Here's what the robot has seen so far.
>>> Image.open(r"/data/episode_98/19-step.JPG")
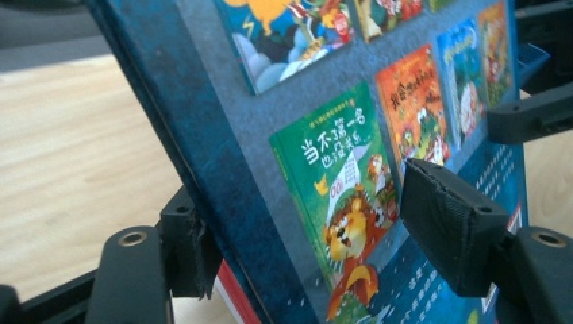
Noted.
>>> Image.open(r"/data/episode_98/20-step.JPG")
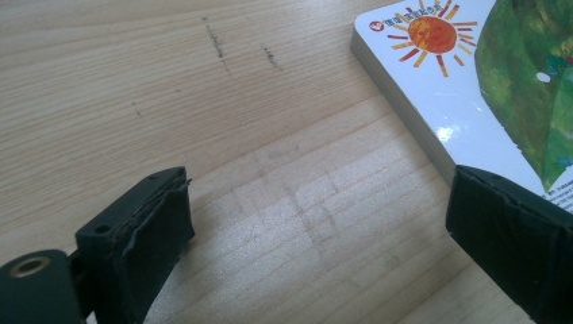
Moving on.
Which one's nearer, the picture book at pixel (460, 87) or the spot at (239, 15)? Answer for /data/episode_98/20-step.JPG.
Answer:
The picture book at pixel (460, 87)
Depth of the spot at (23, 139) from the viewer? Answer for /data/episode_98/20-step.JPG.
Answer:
About 12cm
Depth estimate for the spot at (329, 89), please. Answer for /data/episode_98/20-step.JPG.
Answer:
About 13cm
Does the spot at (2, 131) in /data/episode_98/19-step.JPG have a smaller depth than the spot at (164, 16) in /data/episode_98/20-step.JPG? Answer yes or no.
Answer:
No
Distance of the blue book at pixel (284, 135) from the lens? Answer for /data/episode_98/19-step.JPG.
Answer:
About 8cm
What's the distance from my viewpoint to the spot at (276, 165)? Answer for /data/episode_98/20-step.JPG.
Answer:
About 12cm
